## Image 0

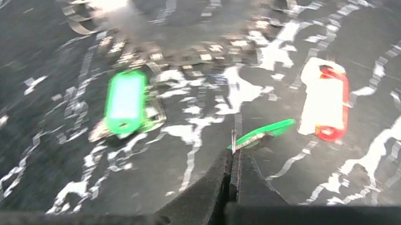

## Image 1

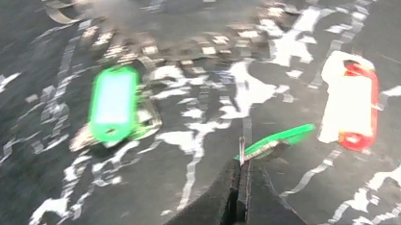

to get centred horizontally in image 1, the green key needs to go right.
